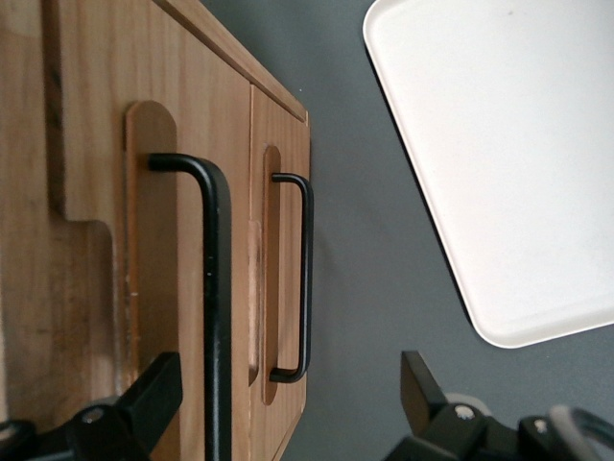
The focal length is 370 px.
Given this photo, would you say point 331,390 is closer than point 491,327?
No

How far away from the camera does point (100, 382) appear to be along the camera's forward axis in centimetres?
12.9

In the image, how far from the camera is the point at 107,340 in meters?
0.13

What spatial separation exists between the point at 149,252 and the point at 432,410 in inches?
4.53

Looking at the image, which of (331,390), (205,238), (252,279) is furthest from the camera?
(331,390)

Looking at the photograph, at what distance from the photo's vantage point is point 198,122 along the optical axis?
0.19 meters

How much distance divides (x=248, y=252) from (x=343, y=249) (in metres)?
0.18

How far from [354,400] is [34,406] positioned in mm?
379

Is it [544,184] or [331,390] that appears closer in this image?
[544,184]

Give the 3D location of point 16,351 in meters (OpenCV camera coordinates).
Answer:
(-0.080, 0.033, 0.100)

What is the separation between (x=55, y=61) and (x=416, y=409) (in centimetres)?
15.2

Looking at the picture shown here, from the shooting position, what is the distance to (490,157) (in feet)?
1.22

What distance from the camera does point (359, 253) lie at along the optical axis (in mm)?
415

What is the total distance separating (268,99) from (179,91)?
127 mm

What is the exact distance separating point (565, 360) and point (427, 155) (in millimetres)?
251

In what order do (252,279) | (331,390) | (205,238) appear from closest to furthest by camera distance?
(205,238) < (252,279) < (331,390)

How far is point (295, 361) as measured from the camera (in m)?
0.37

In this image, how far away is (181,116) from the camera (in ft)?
0.56

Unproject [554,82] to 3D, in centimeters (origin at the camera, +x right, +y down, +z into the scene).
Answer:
(23.4, -14.4, 35.3)

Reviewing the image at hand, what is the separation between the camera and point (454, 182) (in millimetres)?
383

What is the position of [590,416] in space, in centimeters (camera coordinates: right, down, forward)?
(27.9, 18.5, 36.7)

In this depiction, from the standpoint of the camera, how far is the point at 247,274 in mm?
259

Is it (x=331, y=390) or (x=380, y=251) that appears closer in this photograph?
(x=380, y=251)
